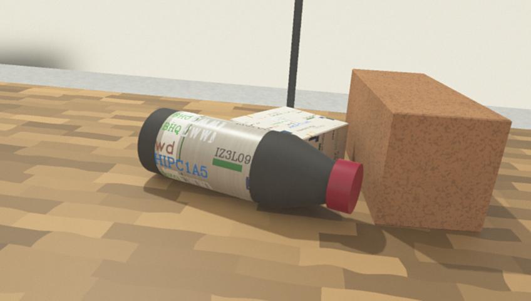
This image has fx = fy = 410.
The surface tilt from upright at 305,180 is 16 deg.
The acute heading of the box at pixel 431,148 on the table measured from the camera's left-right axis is 87 deg.
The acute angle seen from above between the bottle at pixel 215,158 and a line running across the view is 27 deg.
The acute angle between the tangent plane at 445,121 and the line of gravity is 0 deg.
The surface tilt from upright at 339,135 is 0 deg.
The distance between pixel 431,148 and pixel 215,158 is 4.9 inches.
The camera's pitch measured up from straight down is 70 deg.
